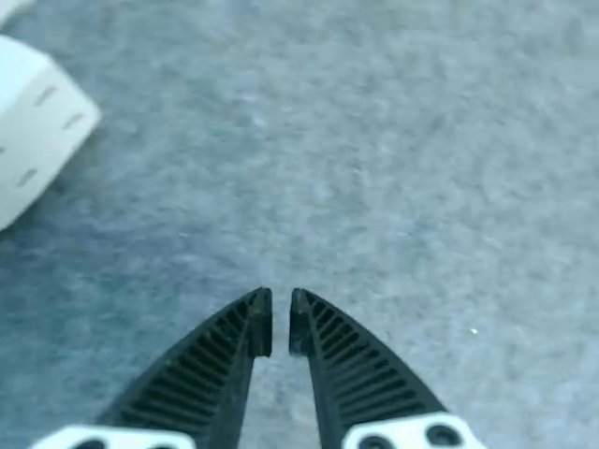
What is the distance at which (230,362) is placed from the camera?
0.097 meters

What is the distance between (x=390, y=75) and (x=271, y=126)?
49mm

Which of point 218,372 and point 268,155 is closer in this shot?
point 218,372

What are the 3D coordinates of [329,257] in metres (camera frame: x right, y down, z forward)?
(0.007, 0.011, 0.143)

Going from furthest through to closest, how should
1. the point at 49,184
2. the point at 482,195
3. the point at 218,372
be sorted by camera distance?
the point at 482,195, the point at 49,184, the point at 218,372

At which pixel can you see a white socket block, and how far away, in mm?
(32, 132), 106 mm

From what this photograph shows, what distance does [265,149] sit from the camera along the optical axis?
0.471 ft

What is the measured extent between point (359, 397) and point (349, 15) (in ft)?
0.433

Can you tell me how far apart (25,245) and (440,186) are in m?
0.136

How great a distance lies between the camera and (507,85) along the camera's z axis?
16.4cm

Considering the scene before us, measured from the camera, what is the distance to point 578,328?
15.6cm

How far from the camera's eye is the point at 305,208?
0.472 feet

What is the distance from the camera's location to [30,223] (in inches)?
5.03

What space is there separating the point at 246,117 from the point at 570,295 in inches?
5.28

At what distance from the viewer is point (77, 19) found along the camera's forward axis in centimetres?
13.8

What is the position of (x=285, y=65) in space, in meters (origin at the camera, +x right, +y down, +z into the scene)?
(-0.008, -0.056, 0.148)

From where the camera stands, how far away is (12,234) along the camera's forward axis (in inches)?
4.98

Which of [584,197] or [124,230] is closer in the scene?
[124,230]
